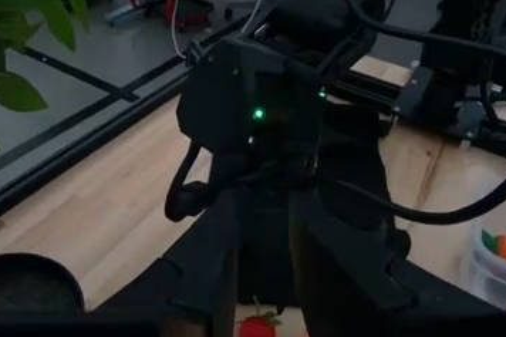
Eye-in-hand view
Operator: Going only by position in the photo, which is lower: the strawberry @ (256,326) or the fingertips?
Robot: the strawberry @ (256,326)
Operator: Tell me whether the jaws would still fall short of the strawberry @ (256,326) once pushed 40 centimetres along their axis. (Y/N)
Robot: N
